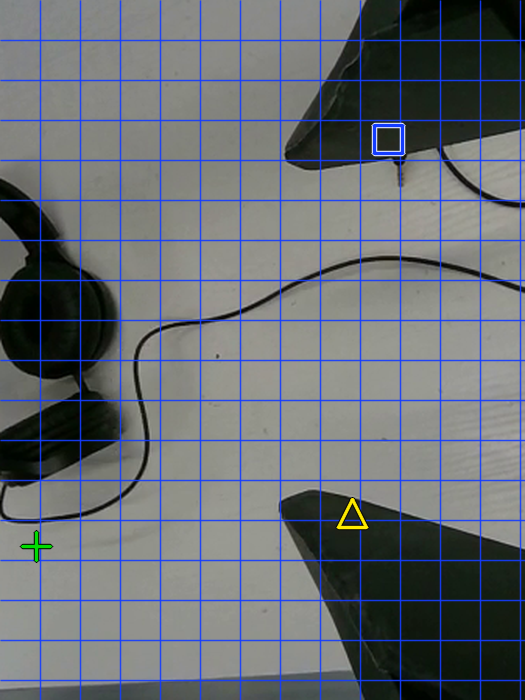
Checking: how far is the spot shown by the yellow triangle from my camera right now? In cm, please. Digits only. 14.0
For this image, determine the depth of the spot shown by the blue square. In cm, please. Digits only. 12.6
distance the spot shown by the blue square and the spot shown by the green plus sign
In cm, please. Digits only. 37.7
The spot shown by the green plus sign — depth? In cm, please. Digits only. 40.8
